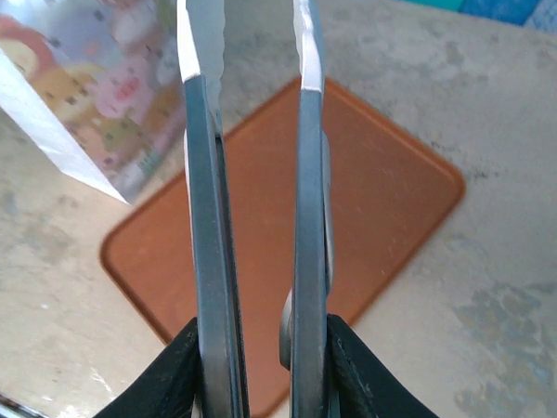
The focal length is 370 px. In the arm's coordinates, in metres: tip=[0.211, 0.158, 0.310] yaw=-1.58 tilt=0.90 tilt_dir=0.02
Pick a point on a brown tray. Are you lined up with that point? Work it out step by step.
Brown tray: at (395, 189)
Spot straight below the gripper: (279, 363)
Error right in the image ≈ 0.144 m
Error up in the image ≈ 0.194 m
Image right, in the arm's axes = (cos(yaw), sin(yaw)) = (cos(-1.58), sin(-1.58)) = (-0.009, -1.000)
Image up, in the arm's axes = (-sin(yaw), cos(yaw)) = (1.000, -0.009)
Move = error right * image right + error up * image up = 0.144 * (-0.009, -1.000) + 0.194 * (1.000, -0.009) = (0.193, -0.146) m
New position = tip + move = (0.211, 0.158) + (0.193, -0.146) = (0.404, 0.012) m
Length of the move = sqrt(0.193^2 + (-0.146)^2) = 0.242 m
Lined up (within 0.02 m)? 0.242 >= 0.02, so no
